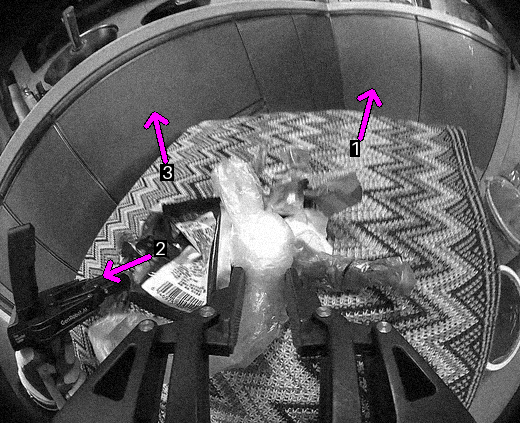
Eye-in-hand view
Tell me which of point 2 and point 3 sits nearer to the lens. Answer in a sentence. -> From the camera's viewpoint, the closer of point 2 and point 3 is point 2.
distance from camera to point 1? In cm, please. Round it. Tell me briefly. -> Judging by eye, point 1 is 77 centimeters from the camera.
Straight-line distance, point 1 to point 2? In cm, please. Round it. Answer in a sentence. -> Measured point to point, point 1 and point 2 are 121 centimeters apart.
